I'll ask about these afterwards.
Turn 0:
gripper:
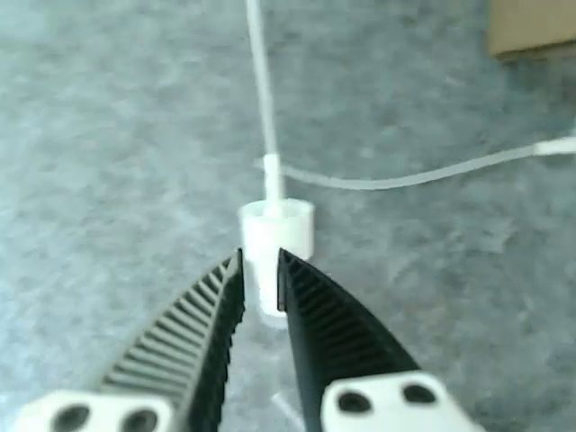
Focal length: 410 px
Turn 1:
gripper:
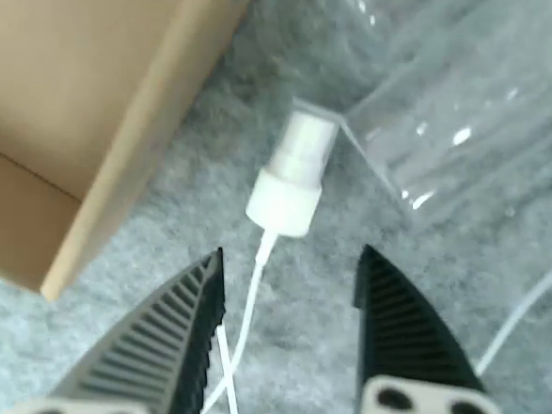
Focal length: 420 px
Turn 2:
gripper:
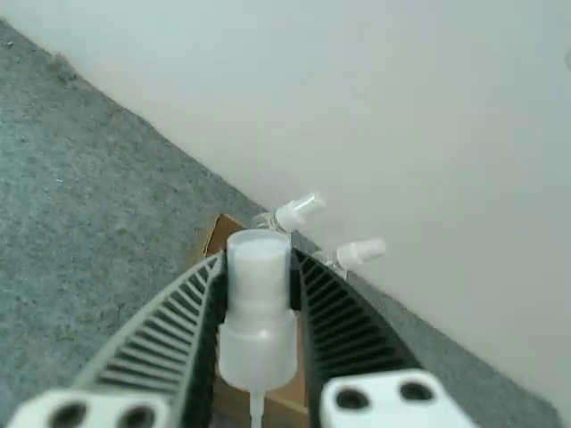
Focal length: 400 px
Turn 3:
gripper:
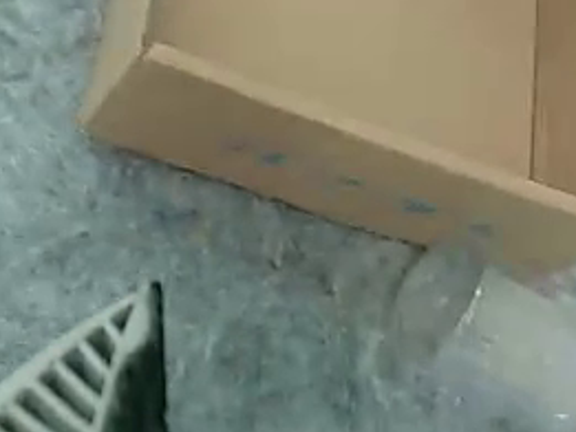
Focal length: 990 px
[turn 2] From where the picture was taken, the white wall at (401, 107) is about 49.0 cm away.
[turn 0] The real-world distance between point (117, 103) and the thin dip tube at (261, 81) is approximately 4.7 cm.
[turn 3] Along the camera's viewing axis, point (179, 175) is 26.8 cm out.
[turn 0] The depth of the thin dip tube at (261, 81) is 12.5 cm.
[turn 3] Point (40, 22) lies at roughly 26.5 cm from the camera.
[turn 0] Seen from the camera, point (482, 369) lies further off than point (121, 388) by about 7.8 cm.
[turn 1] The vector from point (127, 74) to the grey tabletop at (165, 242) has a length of 6.2 cm.
